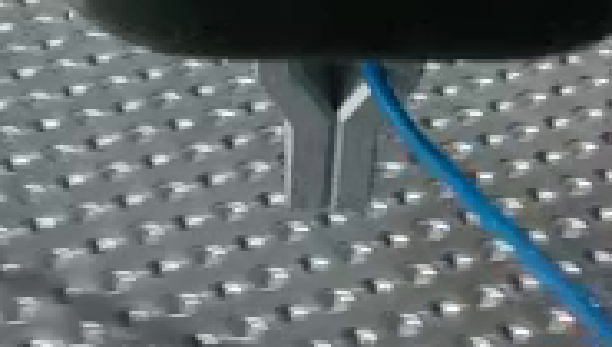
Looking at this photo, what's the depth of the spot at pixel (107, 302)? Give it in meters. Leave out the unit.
0.282
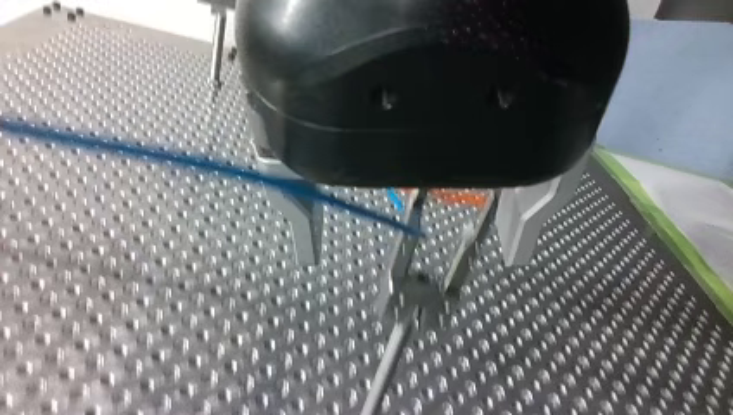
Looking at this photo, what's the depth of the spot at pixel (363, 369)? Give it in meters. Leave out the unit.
0.330
